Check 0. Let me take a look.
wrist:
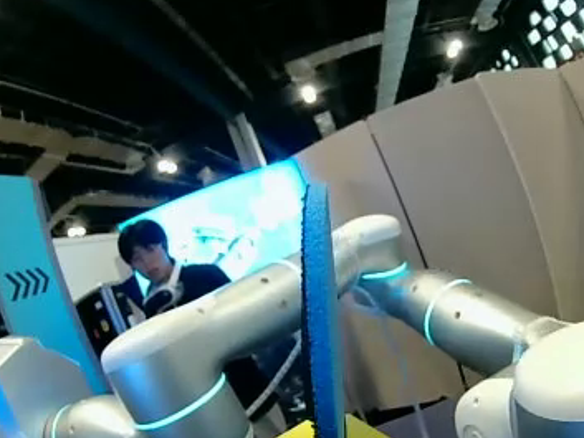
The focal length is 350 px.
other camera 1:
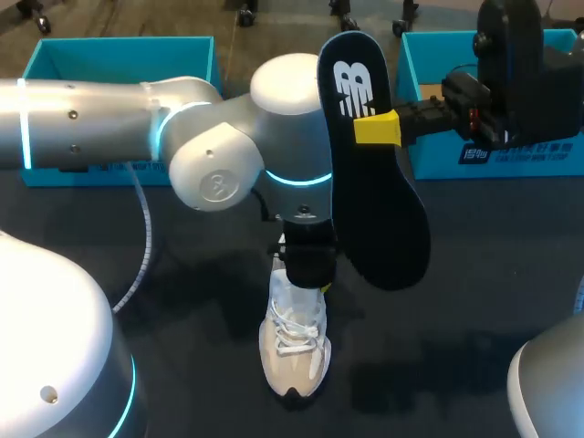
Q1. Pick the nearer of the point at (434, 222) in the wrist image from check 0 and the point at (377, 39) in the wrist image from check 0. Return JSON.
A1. {"answer": "point at (434, 222) in the wrist image from check 0"}

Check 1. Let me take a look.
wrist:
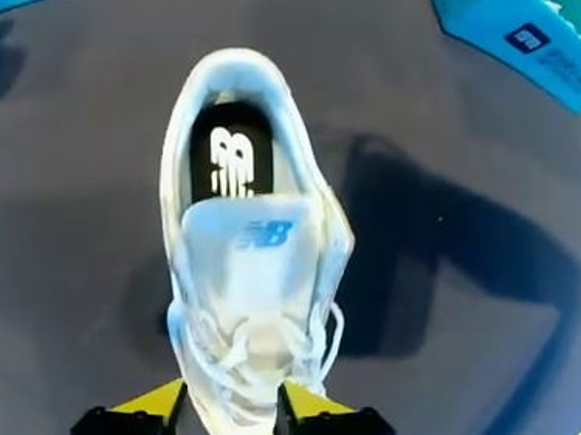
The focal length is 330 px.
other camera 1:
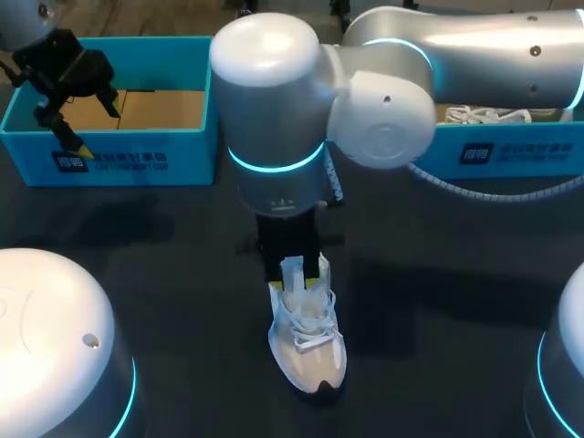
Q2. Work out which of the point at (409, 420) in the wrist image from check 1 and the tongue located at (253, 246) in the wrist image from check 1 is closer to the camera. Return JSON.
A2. {"answer": "tongue located at (253, 246) in the wrist image from check 1"}

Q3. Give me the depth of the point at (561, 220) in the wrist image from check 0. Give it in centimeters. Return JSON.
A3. {"answer_cm": 154}

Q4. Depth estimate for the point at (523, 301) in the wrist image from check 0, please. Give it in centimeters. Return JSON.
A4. {"answer_cm": 159}

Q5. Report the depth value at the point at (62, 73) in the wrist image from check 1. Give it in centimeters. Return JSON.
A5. {"answer_cm": 23}

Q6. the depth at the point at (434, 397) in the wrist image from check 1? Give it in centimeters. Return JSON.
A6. {"answer_cm": 29}

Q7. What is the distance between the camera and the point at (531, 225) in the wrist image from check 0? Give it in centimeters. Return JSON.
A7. {"answer_cm": 155}

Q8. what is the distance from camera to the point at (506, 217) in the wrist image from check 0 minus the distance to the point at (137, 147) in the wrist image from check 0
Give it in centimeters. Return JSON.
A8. {"answer_cm": -400}

